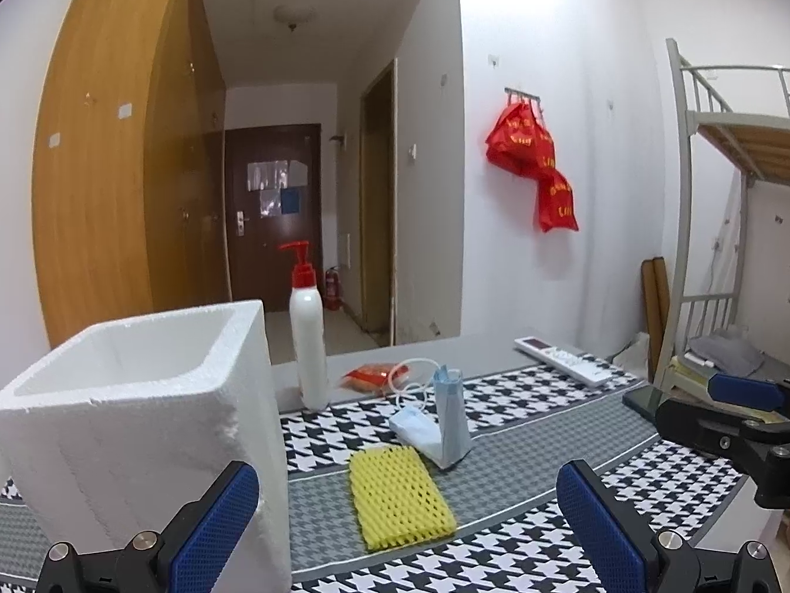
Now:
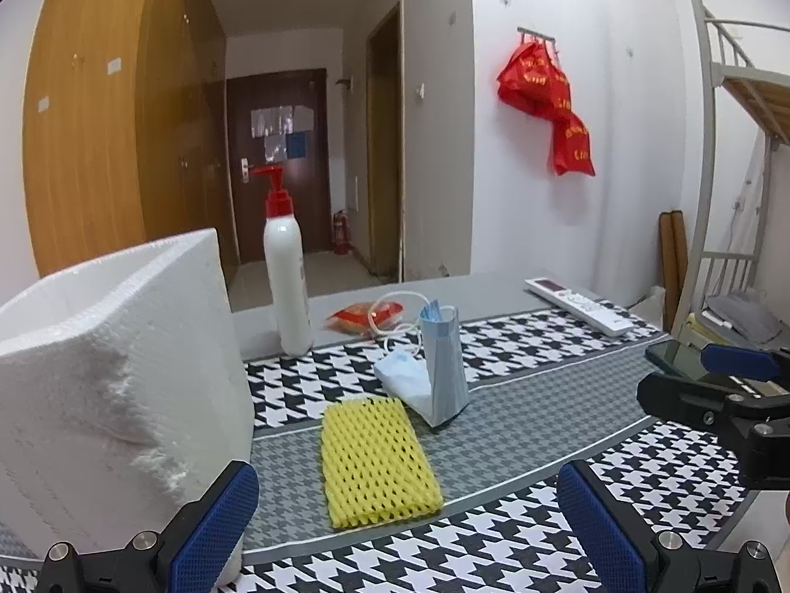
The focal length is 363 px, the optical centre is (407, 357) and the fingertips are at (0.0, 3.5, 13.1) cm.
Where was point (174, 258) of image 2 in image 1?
[246, 328]
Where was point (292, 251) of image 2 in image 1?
[316, 319]
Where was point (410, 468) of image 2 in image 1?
[428, 501]
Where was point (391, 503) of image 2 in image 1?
[415, 528]
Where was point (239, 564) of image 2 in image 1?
[290, 582]
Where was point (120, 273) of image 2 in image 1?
[189, 334]
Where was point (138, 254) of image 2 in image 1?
[195, 317]
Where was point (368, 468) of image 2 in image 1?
[393, 501]
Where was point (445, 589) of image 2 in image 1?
[463, 592]
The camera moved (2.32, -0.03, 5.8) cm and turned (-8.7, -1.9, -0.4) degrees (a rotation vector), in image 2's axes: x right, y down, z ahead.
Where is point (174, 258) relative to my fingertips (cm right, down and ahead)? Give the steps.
Match in image 1: (246, 328)
Lens distortion: too large to triangulate
Depth by eye ~ 14.5 cm
Right of the camera ~ -11.4 cm
Down from the camera ~ -4.8 cm
Offset = (right, down, depth) - fingertips = (-11.4, -4.8, 14.5) - (0.0, 3.5, 13.1) = (-11.4, -8.3, 1.4) cm
If I closed now, would that point be between the fingertips? no
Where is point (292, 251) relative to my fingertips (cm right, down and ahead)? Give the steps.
Match in image 1: (316, 319)
Lens distortion: too large to triangulate
Depth by eye ~ 33.1 cm
Right of the camera ~ -11.2 cm
Down from the camera ~ -10.3 cm
Offset = (right, down, depth) - fingertips = (-11.2, -10.3, 33.1) - (0.0, 3.5, 13.1) = (-11.2, -13.8, 20.0) cm
If I closed now, would that point be between the fingertips? no
